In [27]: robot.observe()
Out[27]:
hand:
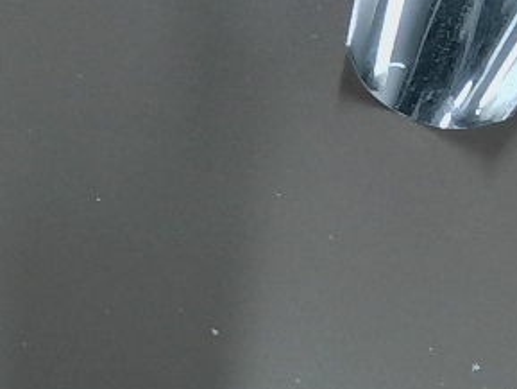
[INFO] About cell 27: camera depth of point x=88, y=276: 0.334 m
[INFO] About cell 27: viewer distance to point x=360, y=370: 0.325 m
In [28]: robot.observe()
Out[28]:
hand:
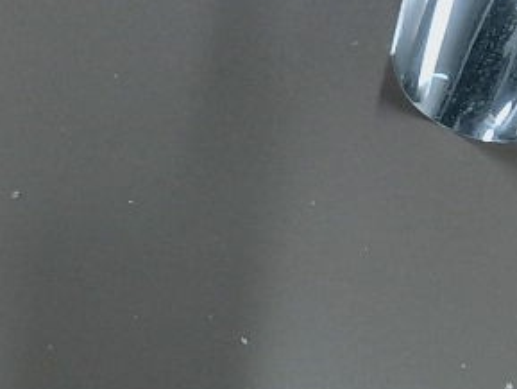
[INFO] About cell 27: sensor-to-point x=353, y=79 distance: 0.324 m
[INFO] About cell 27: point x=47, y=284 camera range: 0.335 m
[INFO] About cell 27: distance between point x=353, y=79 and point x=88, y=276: 0.129 m
